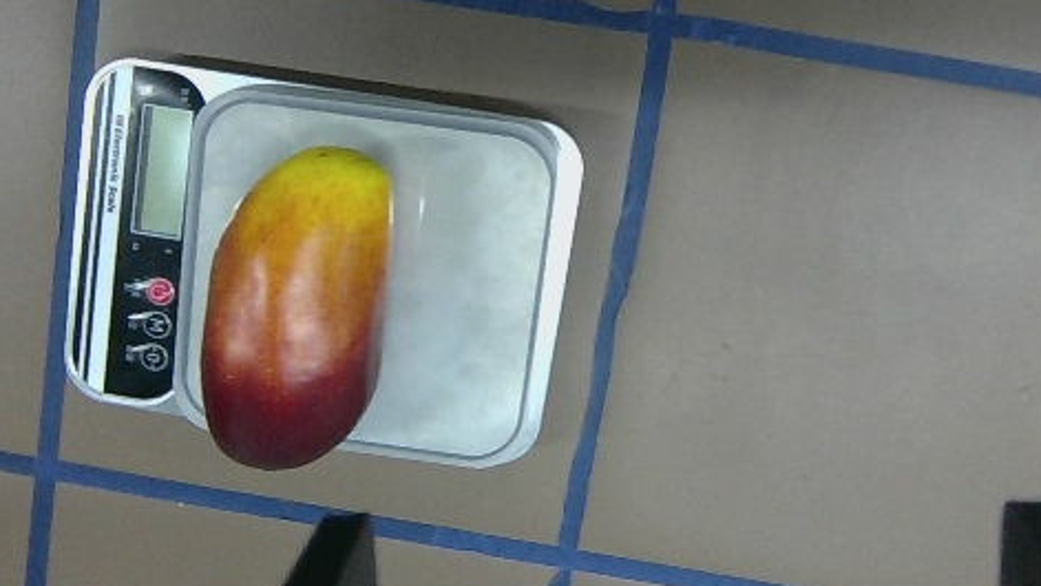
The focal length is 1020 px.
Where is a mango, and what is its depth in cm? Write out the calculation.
Position in the image: (301, 253)
Edge pixels: (279, 467), (310, 148)
Apparent size = √((310 − 279)² + (467 − 148)²) = 321 px
Physical size ≈ 11.8 cm
Depth = focal length × physical size ÷ apparent size = 1020 × 11.8 ÷ 321 = 37.5 cm
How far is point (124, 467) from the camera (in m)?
0.471
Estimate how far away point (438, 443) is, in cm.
42.7
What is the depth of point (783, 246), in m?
0.445
